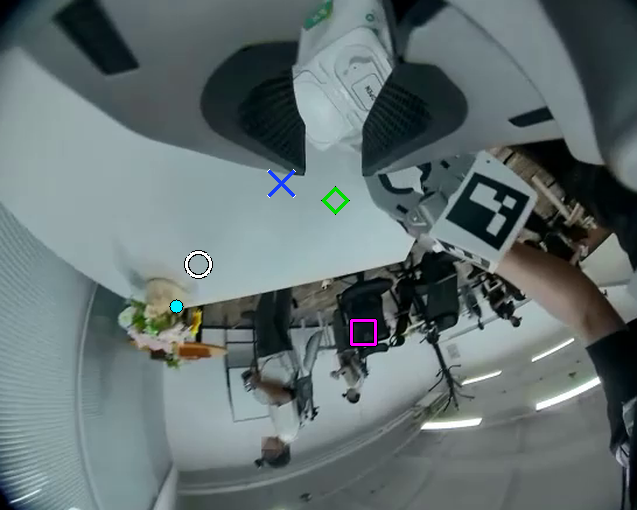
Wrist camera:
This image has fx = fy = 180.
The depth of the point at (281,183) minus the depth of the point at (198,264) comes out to -12.8 centimeters.
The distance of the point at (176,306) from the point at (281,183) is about 46.0 centimeters.
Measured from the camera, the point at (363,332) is 198.9 centimeters away.
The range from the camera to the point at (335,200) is 32.1 centimeters.
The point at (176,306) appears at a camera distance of 43.0 centimeters.
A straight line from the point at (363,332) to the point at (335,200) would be 202.7 centimeters long.
